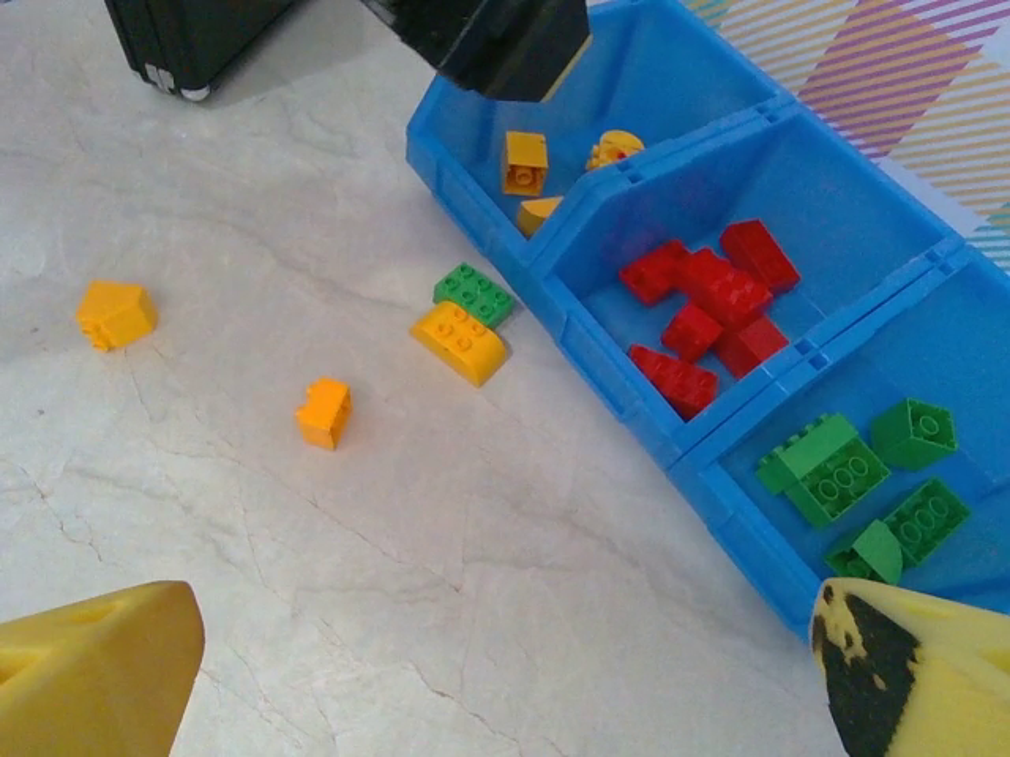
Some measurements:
In this wrist-camera shot, is the bright blue three-compartment plastic bin located at column 895, row 314 to the right or the left of the yellow brick located at column 458, row 338?
right
Which way across the photo must the bright blue three-compartment plastic bin located at column 895, row 314 be dragged so that it reaches the green brick located at column 464, row 287? Answer right or left.
left
Is the yellow brick located at column 458, row 338 wider than 2.9 inches across?
No
